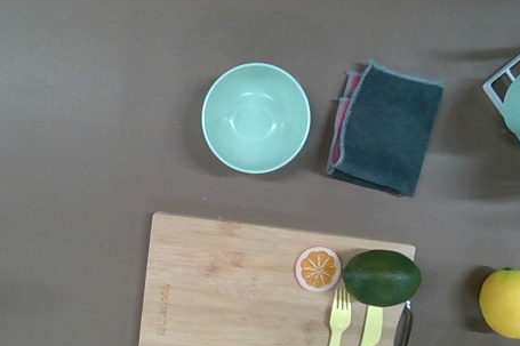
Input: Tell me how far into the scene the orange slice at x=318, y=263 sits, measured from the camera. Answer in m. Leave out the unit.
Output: 0.544
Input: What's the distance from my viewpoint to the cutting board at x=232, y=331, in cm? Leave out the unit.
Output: 55.9
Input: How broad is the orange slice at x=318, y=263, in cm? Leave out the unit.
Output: 5.5
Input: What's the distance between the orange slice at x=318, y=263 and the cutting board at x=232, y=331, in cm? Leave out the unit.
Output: 13.8
